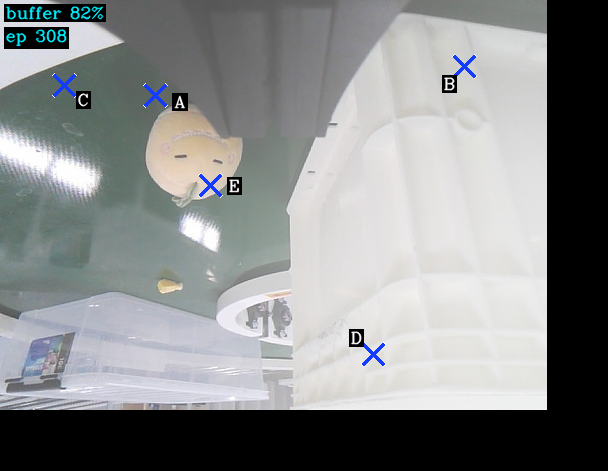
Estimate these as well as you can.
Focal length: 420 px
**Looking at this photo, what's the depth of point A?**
0.344 m

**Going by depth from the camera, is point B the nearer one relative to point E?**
Yes

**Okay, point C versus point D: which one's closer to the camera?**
Point D

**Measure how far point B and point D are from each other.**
0.177 m

